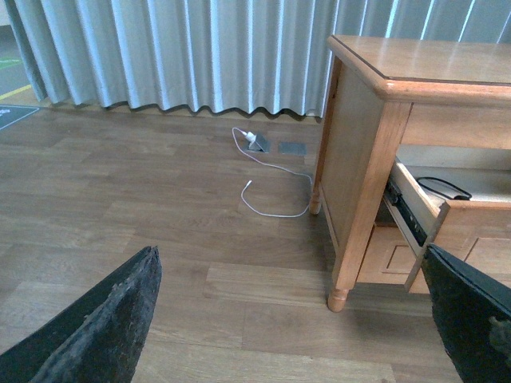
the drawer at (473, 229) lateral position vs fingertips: right by 23.4 cm
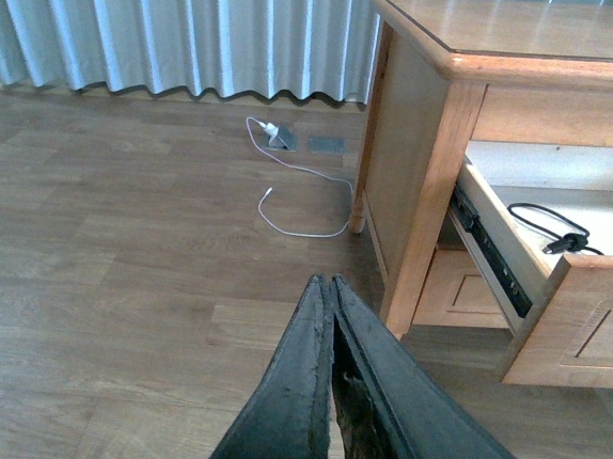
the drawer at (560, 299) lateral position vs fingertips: right by 19.7 cm
